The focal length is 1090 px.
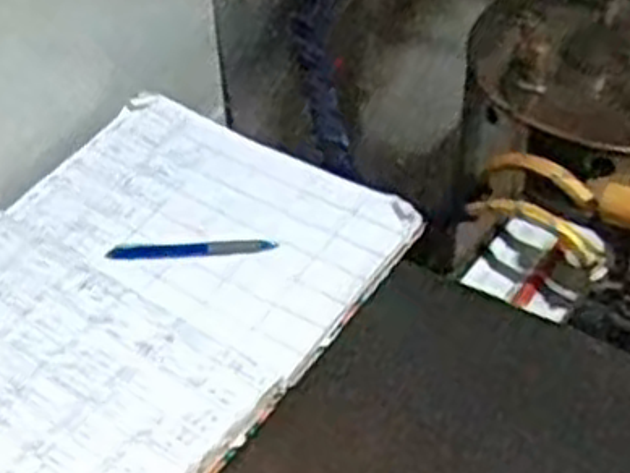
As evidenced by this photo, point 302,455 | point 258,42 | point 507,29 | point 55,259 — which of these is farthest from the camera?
point 507,29

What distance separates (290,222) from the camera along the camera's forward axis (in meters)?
0.92

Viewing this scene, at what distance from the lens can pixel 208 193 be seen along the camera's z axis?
0.95 meters

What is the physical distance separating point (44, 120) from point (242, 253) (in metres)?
0.22

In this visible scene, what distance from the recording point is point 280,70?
1228 millimetres

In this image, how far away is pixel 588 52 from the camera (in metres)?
1.31

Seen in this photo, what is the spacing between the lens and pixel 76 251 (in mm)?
896

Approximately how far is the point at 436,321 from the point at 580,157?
1.774ft

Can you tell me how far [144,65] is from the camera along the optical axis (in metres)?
1.05

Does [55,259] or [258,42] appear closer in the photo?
[55,259]

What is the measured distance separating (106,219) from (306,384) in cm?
24.1

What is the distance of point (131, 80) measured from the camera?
103.0cm

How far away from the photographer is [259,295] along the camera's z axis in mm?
869

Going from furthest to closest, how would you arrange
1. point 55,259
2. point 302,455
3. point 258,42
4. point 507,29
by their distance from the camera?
point 507,29 > point 258,42 > point 55,259 > point 302,455

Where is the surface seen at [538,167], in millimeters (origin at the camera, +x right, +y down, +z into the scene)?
(184, -56, 934)

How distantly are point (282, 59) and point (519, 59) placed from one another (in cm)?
30.0

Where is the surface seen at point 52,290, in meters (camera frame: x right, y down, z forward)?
(-0.208, 0.043, 0.852)

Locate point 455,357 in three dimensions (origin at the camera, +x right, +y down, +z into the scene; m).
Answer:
(0.104, 0.090, 0.829)

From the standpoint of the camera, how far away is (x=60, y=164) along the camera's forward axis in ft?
3.22

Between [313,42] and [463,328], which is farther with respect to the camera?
[313,42]

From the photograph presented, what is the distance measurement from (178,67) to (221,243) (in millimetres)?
292

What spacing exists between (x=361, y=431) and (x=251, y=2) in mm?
551

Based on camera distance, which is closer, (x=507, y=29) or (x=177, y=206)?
(x=177, y=206)
